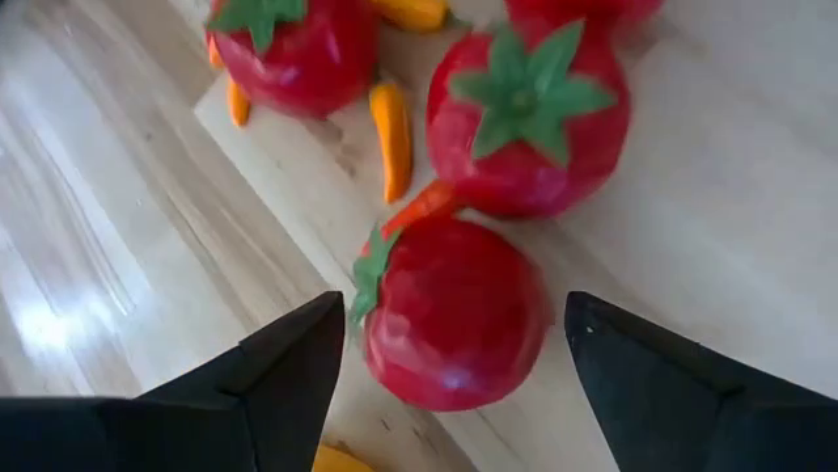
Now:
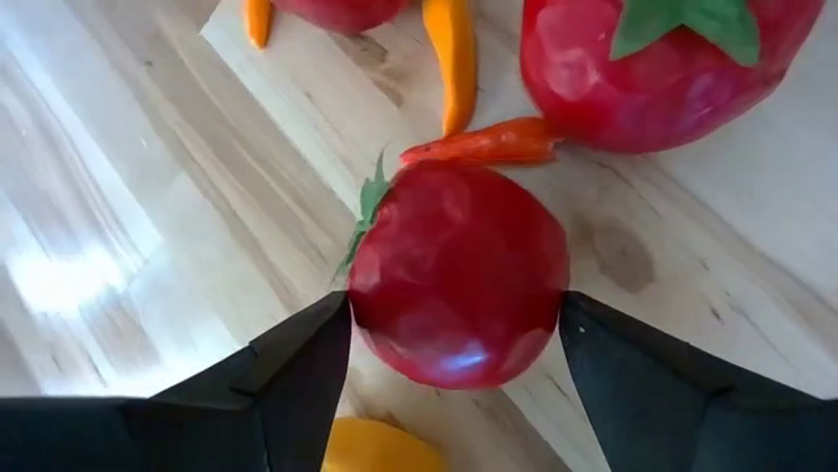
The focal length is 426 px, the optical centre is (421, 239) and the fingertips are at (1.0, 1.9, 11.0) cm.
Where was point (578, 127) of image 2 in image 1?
[473, 199]
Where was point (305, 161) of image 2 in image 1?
[276, 221]
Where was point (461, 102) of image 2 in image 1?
[398, 176]
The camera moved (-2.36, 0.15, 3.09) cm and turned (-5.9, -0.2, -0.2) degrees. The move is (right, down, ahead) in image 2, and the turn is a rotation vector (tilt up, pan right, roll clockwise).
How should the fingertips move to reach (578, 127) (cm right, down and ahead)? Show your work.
In image 1: (473, 199)
Lens distortion: small
With the camera's turn undone = (473, 199) rotated by (5.9, 0.2, 0.2) degrees = (476, 154)
Parallax in x = 476 - 578 = -102 px
Pixels from centre = 476 - 421 = 55 px
Depth = (focal length * move right - pixels from centre * move ahead) / parallax = (426 * (-2.36) - 55 * 3.09) / (-102) = (-1005.36 - 169.95) / (-102) = -1175.31 / (-102) = 11.5 cm
Right of the camera = (x - centre x) * depth / focal length = (578 - 421) * 11.5 / 426 = 4.2 cm
Down from the camera = (y - centre y) * depth / focal length = (127 - 239) * 11.5 / 426 = -3.0 cm
Offset = (right, down, depth) - fingertips = (4.2, -3.0, 11.5) - (1.0, 1.9, 11.0) = (3.2, -4.9, 0.5) cm
If I closed now, would that point be between the fingertips? no
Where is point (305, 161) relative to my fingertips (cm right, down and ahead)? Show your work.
In image 1: (276, 221)
Lens distortion: small
With the camera's turn undone = (276, 221) rotated by (5.9, 0.2, 0.2) degrees = (276, 176)
Parallax in x = 276 - 305 = -29 px
Pixels from centre = 276 - 421 = -145 px
Depth = (focal length * move right - pixels from centre * move ahead) / parallax = (426 * (-2.36) - (-145) * 3.09) / (-29) = (-1005.36 - (-448.05)) / (-29) = -557.31 / (-29) = 19.2 cm
Right of the camera = (x - centre x) * depth / focal length = (305 - 421) * 19.2 / 426 = -5.2 cm
Down from the camera = (y - centre y) * depth / focal length = (161 - 239) * 19.2 / 426 = -3.5 cm
Offset = (right, down, depth) - fingertips = (-5.2, -3.5, 19.2) - (1.0, 1.9, 11.0) = (-6.2, -5.4, 8.2) cm
If I closed now, would that point be between the fingertips? no
